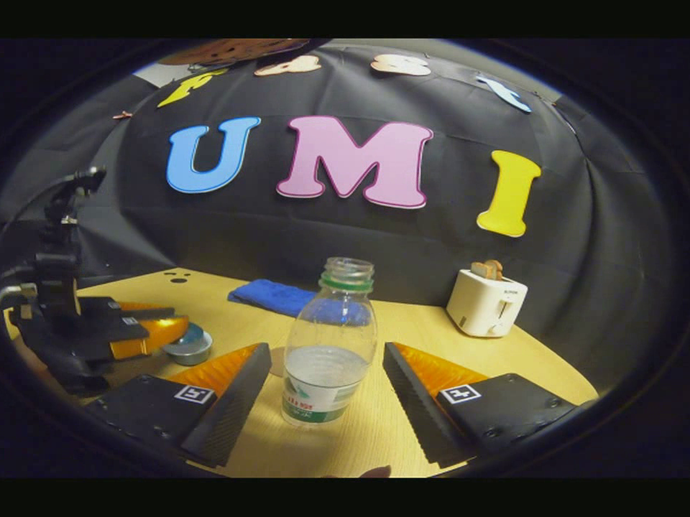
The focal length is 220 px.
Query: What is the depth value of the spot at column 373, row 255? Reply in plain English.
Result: That's 24.1 inches.
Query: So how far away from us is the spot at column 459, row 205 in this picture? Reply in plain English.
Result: Depth: 20.8 inches.
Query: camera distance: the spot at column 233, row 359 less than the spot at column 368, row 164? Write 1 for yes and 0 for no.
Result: 1
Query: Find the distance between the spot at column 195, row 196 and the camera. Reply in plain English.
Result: Around 21.9 inches.
